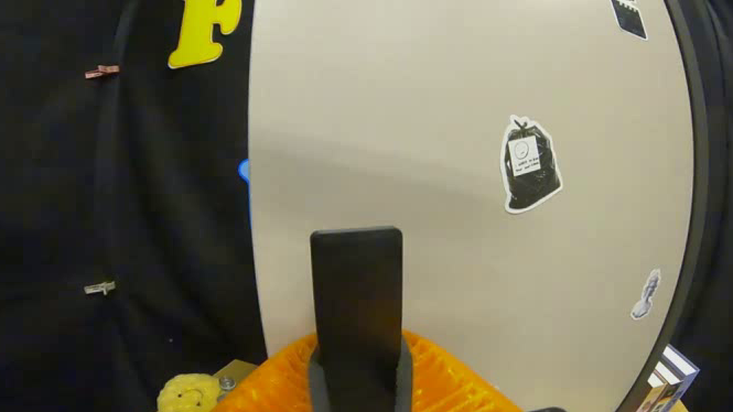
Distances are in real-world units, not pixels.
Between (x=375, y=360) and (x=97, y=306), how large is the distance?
3.324 ft

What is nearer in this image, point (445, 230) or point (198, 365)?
point (445, 230)

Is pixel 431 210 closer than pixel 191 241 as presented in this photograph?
Yes

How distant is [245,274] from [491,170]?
0.79m

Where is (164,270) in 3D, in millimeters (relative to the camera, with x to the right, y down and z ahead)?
(-544, 209, 859)

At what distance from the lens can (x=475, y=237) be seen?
0.15 metres

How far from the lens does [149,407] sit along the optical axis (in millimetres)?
731

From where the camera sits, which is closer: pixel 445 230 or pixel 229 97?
pixel 445 230

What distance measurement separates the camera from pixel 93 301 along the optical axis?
29.25 inches

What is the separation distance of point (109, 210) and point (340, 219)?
3.239ft

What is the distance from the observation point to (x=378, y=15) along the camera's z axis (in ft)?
0.43

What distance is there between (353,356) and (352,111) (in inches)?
4.09

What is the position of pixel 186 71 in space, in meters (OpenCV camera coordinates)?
(-0.461, -0.386, 0.779)

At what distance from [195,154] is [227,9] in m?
0.44

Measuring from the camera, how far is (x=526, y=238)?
152 millimetres

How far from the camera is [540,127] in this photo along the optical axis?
0.14 meters

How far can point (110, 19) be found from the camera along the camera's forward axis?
0.76 m

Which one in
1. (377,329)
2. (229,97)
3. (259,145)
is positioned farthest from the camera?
(229,97)

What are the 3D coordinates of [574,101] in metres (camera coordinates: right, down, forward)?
(0.099, -0.055, 0.143)

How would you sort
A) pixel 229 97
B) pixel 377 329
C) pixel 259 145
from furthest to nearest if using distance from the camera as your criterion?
pixel 229 97 > pixel 259 145 > pixel 377 329

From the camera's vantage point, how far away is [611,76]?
0.466ft

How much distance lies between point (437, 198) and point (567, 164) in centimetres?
6.7

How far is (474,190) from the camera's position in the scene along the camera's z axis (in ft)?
0.48
